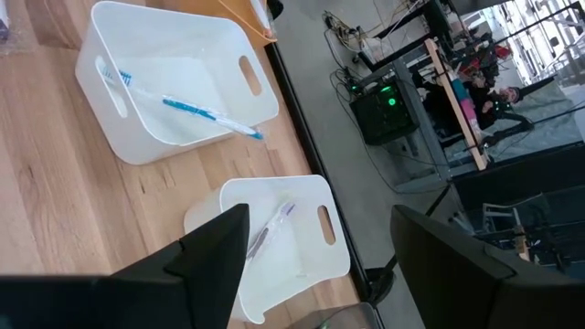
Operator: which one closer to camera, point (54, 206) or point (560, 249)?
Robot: point (54, 206)
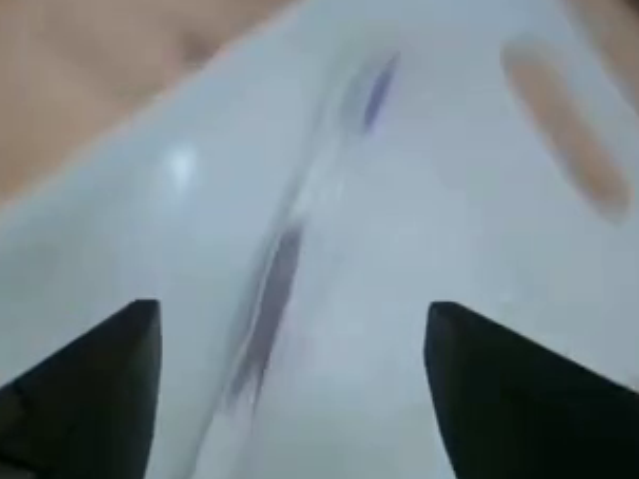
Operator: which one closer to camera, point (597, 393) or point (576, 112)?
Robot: point (597, 393)
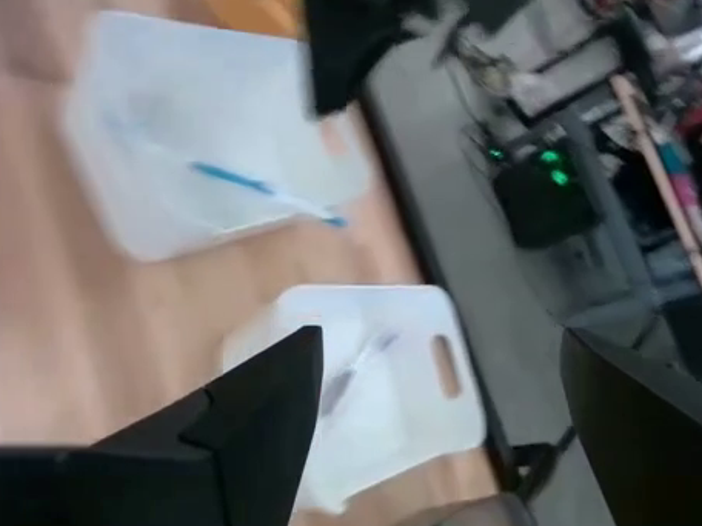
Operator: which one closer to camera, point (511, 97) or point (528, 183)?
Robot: point (528, 183)
